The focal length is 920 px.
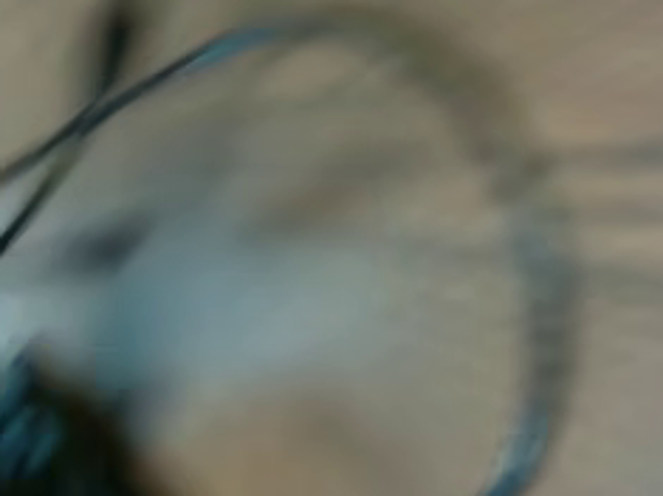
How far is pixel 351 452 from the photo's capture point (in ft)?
0.93

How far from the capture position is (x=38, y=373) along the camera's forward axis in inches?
21.23

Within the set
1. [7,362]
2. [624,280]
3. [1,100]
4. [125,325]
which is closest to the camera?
[624,280]

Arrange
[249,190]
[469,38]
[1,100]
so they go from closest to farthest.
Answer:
[469,38]
[249,190]
[1,100]

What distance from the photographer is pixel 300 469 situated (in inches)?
12.12

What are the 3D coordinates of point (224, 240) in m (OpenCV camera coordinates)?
(-0.040, -0.003, 0.334)

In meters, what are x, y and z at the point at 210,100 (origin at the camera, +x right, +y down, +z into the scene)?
(-0.045, -0.054, 0.331)

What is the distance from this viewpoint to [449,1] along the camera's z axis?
0.754ft

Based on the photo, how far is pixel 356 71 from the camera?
10.30 inches

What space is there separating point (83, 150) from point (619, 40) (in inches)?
11.86

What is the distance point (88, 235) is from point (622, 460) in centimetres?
30.7

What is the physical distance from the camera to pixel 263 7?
0.29m

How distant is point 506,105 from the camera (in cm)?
22.0

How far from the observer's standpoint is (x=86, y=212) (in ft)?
1.47

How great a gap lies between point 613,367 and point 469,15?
87mm

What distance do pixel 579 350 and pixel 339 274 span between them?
0.09 meters

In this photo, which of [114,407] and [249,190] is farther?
[114,407]

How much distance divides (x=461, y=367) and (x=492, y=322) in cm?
1.7

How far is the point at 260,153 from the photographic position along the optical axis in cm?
30.6

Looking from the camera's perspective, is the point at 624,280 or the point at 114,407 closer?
the point at 624,280

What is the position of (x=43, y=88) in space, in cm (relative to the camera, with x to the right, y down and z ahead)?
(-15.6, -8.7, 48.0)

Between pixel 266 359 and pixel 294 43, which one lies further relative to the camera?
pixel 266 359

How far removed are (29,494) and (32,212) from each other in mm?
178
